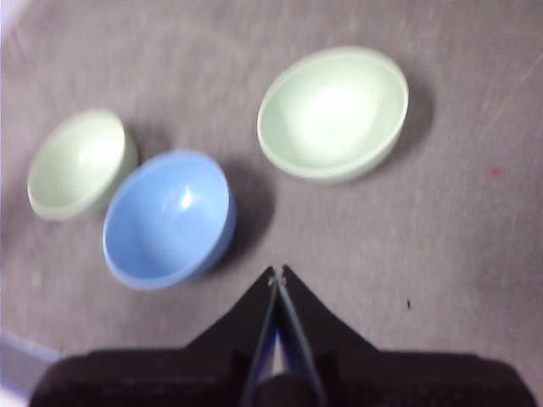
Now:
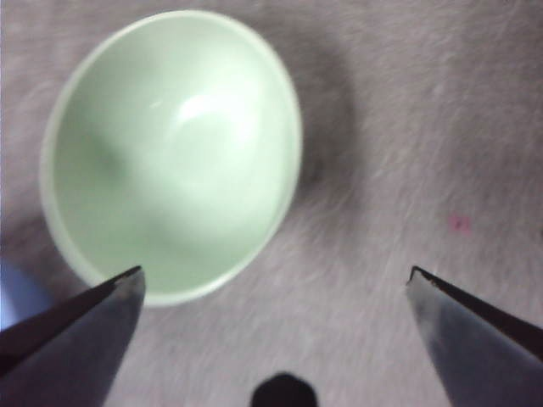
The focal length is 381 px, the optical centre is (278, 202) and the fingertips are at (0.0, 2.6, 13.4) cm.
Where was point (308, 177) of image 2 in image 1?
[401, 147]
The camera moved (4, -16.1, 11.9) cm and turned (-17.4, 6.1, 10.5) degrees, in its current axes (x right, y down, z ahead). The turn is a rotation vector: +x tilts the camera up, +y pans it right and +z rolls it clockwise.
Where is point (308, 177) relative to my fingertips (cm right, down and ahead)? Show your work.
In image 1: (401, 147)
Lens distortion: small
With the camera's turn undone = (401, 147) rotated by (17.4, -6.1, -10.5) degrees = (344, 3)
Disparity in y = 3 - 177 = -174 px
Pixels from centre = 3 - 202 = -199 px
Depth = (focal length * move down - pixels from centre * move ahead) / disparity = (381 * (-16.1) - (-199) * 11.9) / (-174) = (-6134.1 - (-2368.1)) / (-174) = -3766 / (-174) = 21.6 cm
Right of the camera = (x - centre x) * depth / focal length = (308 - 278) * 21.6 / 381 = 1.7 cm
Down from the camera = (y - centre y) * depth / focal length = (177 - 202) * 21.6 / 381 = -1.4 cm
From the fingertips = (right, down, depth) - fingertips = (1.7, -1.4, 21.6) - (0.0, 2.6, 13.4) = (1.7, -4.0, 8.2) cm
Would the fingertips close on that exact spot? no
